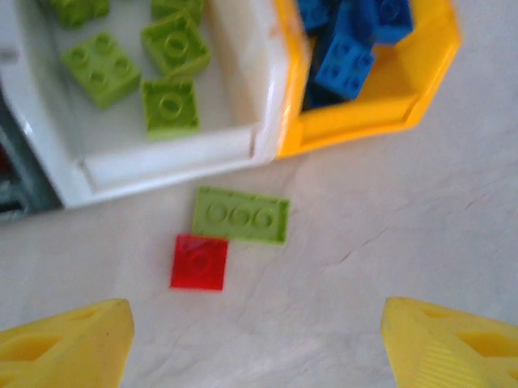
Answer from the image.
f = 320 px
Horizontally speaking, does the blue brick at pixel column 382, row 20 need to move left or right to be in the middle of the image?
left
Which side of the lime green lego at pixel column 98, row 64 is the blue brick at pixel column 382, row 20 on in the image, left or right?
right
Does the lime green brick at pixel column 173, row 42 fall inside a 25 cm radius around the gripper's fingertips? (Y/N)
Y
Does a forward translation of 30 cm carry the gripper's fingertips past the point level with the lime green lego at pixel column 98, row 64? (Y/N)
Y
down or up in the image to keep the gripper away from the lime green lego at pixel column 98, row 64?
down
